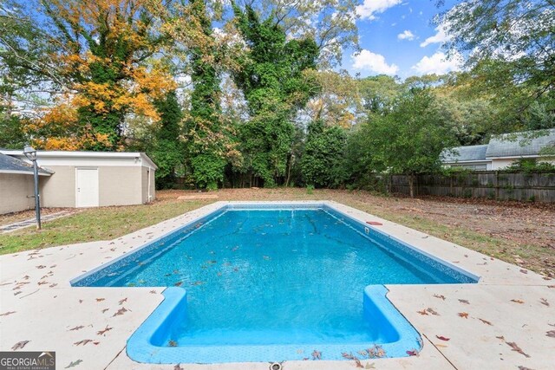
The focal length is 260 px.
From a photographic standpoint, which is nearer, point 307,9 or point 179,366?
point 179,366

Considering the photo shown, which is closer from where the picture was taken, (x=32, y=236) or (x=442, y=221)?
(x=32, y=236)

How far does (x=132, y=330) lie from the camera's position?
7.11ft

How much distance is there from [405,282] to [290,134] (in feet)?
51.0

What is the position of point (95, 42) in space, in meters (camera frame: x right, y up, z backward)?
(-10.07, 7.88, -14.16)

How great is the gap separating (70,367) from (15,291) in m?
1.99

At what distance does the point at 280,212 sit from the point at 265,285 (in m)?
6.71

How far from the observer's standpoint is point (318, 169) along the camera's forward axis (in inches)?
711

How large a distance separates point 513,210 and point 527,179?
7.83ft

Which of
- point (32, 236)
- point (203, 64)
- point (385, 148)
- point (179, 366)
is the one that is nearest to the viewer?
point (179, 366)

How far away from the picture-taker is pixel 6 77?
13.8m

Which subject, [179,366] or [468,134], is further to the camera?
[468,134]

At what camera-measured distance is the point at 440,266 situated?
12.6 feet

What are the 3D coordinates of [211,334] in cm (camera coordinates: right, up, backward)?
(-73, -164, -279)

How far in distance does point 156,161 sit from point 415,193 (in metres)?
16.7

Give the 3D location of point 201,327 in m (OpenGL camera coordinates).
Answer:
(-0.87, -1.63, -2.92)

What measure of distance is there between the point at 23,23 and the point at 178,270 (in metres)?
15.2

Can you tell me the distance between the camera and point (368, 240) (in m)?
6.14

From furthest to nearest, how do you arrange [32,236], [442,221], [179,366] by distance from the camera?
[442,221] → [32,236] → [179,366]

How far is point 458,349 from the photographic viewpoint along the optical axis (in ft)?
6.24

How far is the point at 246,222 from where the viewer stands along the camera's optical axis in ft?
29.1

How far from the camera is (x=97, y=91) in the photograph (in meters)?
13.4

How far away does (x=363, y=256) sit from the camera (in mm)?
5223
